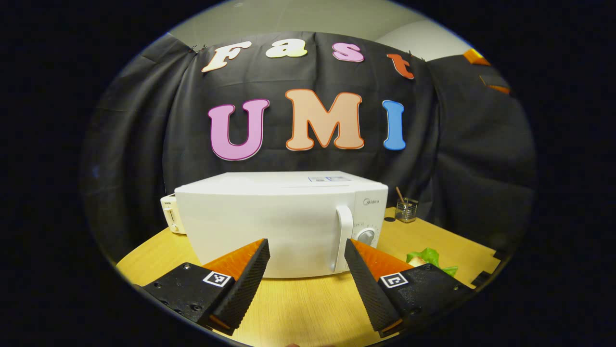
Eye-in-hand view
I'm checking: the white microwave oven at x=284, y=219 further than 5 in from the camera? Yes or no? Yes.
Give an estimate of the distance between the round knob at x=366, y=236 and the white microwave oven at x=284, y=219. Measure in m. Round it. Estimated: 0.16 m.
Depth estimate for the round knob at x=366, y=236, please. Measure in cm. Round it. I'd say 26 cm.
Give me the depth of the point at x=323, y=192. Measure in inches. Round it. Close to 9 in.
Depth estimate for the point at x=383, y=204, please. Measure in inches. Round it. That's 10 in.
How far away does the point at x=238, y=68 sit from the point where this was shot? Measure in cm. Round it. About 56 cm from the camera.
